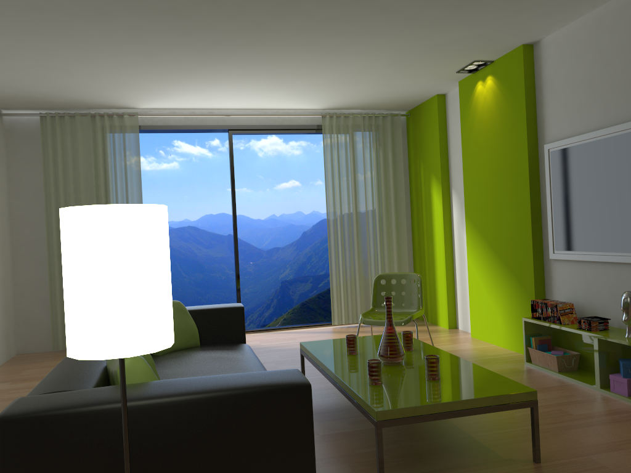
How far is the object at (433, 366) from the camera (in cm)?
288.6
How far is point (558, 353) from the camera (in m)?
4.163
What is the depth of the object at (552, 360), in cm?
423.9
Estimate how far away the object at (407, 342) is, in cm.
361.3
